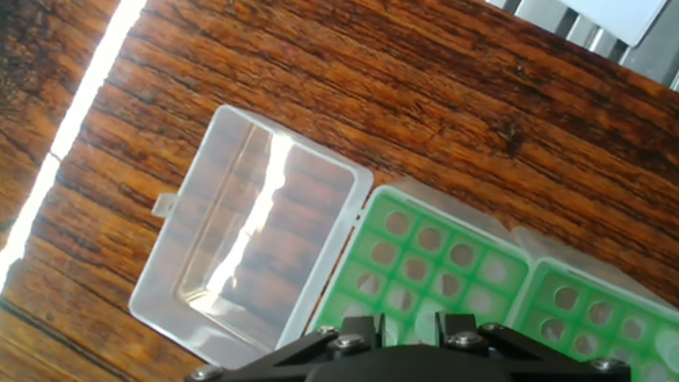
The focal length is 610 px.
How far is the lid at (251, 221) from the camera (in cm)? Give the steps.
True span ≈ 15.5 cm
Edges: (191, 349), (293, 133)
Span in the image = sqrt((293 - 191)^2 + (349 - 133)^2) = 239 px
Distance from the camera = focal length * true span / span in the image = 610 * 15.5 / 239 = 39.6 cm
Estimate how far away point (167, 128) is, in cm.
43.8
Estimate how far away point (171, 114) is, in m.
0.438
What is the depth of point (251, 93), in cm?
43.4
